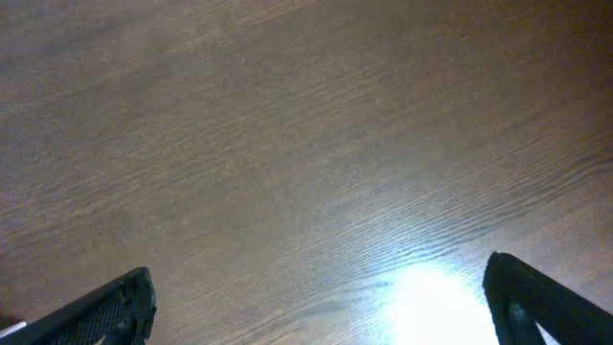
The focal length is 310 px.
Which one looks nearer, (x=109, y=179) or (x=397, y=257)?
(x=109, y=179)

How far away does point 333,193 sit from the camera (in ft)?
0.959

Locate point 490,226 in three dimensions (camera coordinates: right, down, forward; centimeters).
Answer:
(19.2, 5.7, 31.6)

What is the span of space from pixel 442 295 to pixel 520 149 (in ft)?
0.564

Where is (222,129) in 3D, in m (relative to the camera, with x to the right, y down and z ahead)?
(-0.072, -0.037, 0.278)

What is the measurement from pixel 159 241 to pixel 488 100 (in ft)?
1.135

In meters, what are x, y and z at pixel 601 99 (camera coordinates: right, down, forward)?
(0.323, -0.078, 0.335)

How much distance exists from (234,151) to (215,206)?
5.2 cm

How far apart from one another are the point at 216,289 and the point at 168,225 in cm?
7.2

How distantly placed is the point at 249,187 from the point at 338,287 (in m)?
0.126

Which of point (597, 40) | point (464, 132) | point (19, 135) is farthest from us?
point (597, 40)

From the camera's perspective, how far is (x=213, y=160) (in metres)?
0.277

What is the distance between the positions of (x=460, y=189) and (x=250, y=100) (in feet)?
0.733

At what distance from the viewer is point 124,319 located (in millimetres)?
78

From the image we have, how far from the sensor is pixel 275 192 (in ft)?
0.934

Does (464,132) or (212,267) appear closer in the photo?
(212,267)

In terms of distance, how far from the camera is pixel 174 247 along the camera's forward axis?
272 mm

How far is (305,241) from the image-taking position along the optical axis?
0.289m

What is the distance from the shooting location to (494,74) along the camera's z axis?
0.316 meters

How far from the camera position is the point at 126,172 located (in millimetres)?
266

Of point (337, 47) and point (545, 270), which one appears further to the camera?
point (545, 270)

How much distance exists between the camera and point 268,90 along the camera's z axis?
28.3 cm

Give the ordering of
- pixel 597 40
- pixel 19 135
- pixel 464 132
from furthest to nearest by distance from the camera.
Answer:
pixel 597 40 > pixel 464 132 > pixel 19 135
